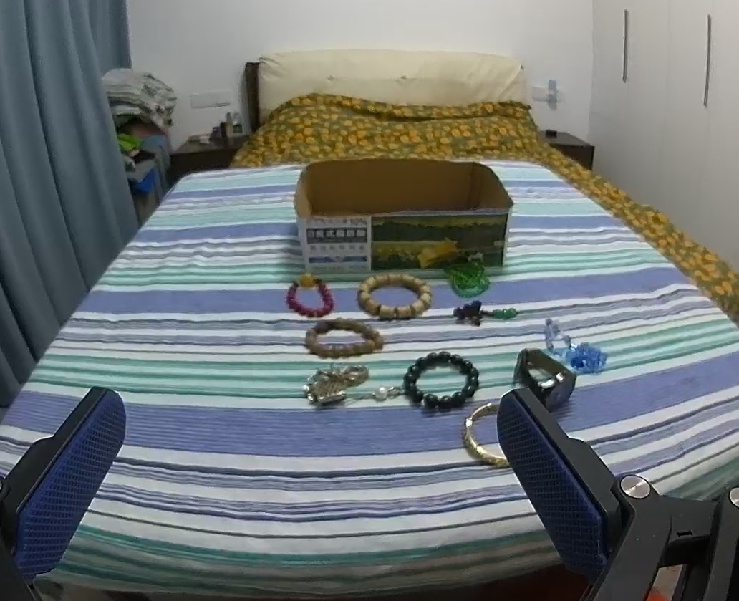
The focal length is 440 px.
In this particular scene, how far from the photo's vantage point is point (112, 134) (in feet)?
5.910

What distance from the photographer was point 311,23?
2.296 m

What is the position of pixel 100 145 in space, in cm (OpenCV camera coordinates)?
(-126.8, -72.9, 172.9)

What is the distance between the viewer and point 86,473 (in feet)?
0.264

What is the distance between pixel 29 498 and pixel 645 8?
3075 mm

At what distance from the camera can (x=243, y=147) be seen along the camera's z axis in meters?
2.284

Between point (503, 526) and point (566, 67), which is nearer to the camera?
point (503, 526)

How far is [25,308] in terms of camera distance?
131.2 cm

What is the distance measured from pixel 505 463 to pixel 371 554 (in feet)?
0.420

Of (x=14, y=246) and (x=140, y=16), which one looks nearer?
(x=14, y=246)

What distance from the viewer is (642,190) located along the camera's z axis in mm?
2330

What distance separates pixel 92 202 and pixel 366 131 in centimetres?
147.7

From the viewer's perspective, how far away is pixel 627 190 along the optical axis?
248.9cm

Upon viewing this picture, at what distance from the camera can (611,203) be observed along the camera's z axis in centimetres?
158.9

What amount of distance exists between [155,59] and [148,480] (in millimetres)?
2872

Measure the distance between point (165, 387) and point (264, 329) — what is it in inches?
5.11

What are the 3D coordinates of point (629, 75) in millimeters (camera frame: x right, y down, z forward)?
(1739, -1373, 2221)

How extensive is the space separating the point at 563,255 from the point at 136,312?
1.982 feet

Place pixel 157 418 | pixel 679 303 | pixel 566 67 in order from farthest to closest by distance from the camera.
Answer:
pixel 566 67, pixel 679 303, pixel 157 418

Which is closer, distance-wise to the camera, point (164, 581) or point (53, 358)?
point (164, 581)

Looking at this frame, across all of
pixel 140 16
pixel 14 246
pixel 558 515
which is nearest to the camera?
pixel 558 515

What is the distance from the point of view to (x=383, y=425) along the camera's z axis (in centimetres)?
36.8

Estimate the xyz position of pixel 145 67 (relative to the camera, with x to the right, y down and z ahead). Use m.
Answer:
(-1.427, -1.509, 2.311)
